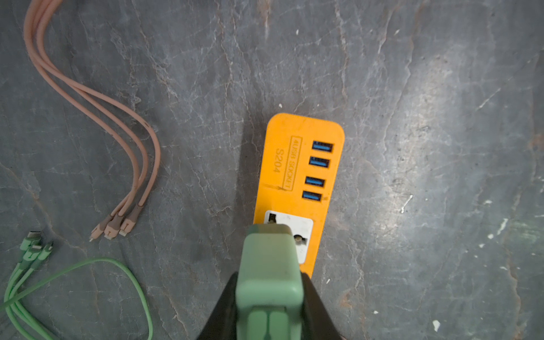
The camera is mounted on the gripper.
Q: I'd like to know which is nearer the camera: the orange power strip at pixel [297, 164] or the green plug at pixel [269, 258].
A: green plug
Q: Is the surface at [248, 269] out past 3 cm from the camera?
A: yep
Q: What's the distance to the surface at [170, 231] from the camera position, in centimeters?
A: 18.0
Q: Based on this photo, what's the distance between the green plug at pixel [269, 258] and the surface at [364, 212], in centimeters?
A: 11.1
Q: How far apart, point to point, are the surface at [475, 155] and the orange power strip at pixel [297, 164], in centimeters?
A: 13.3
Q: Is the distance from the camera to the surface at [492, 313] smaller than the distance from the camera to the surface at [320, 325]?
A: nope
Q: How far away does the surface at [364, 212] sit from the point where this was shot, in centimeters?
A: 15.6
